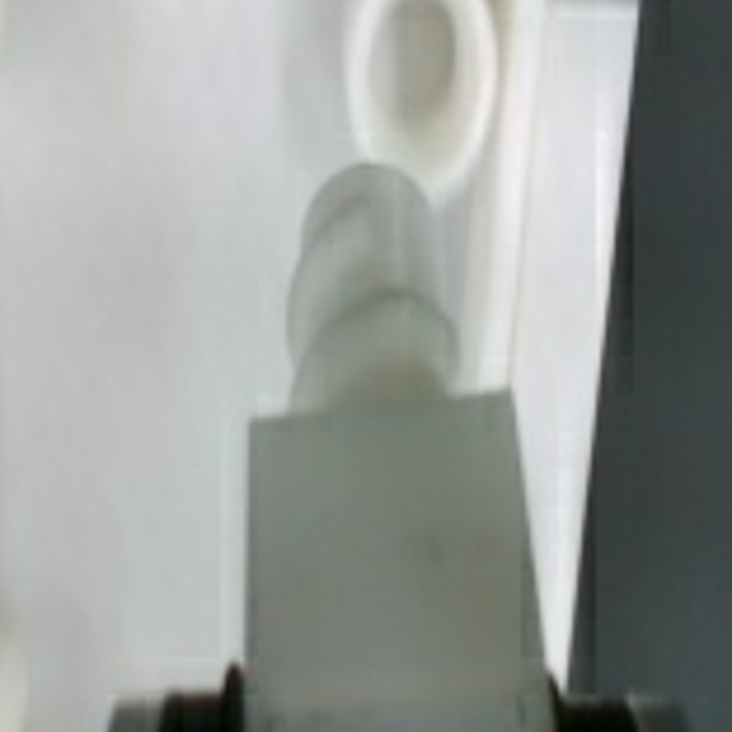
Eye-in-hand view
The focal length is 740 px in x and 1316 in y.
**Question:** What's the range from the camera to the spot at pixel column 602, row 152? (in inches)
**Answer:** About 7.6in.

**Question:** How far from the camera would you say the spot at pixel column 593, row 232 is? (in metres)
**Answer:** Depth: 0.196m.

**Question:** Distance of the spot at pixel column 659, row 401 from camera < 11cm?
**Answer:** nope

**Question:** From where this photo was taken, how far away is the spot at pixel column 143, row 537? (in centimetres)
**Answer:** 20.8cm from the camera.

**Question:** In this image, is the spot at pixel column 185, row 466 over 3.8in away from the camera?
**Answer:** yep

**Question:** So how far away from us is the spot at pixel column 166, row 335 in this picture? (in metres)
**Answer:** Approximately 0.199m.

